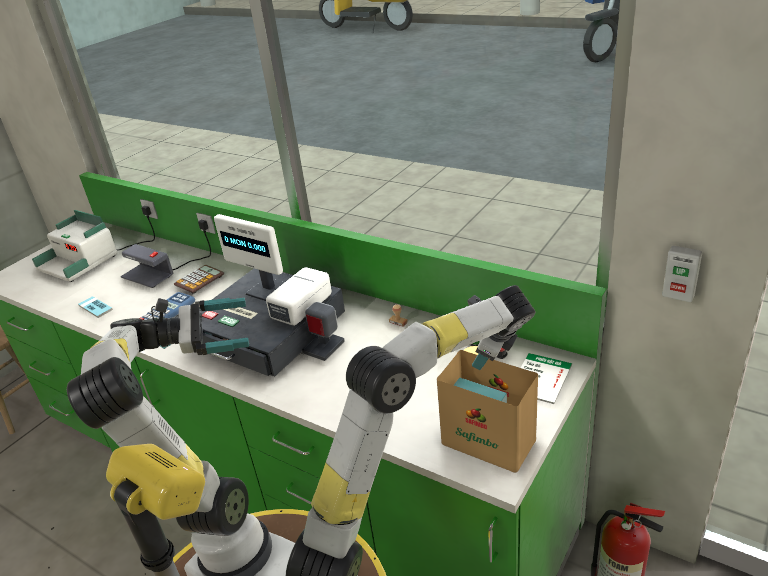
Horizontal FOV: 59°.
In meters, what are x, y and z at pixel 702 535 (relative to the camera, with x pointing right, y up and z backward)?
(1.134, -0.881, -2.409)

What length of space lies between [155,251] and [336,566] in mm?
1856

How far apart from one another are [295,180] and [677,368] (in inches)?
59.04

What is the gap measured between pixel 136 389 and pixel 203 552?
1.452 ft

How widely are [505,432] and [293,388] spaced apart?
73.9cm

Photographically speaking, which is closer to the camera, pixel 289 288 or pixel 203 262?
pixel 289 288

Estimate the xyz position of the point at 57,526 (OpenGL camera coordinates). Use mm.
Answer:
(-1380, -1008, -2861)

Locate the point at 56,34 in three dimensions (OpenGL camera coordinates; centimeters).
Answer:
(-142.0, 109.9, -293.5)

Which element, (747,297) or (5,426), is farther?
(5,426)

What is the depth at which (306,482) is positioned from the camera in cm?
226.2

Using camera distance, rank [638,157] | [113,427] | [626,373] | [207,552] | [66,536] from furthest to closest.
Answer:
[66,536] → [626,373] → [638,157] → [207,552] → [113,427]

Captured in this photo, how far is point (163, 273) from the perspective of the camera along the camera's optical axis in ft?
9.24

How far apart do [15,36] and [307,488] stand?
2377 mm

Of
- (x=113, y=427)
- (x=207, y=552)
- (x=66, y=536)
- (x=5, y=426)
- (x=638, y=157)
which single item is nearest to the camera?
(x=113, y=427)

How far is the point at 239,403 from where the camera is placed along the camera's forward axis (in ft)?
7.32

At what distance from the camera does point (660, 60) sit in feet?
5.33

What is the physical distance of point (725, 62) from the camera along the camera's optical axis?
1.55 metres

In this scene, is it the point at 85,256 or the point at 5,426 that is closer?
the point at 85,256

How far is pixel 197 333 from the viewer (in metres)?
1.57

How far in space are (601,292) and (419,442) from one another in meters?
0.70

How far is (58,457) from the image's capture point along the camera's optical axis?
3.20 meters

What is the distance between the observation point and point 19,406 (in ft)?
11.63

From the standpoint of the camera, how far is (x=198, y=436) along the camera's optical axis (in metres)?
2.54
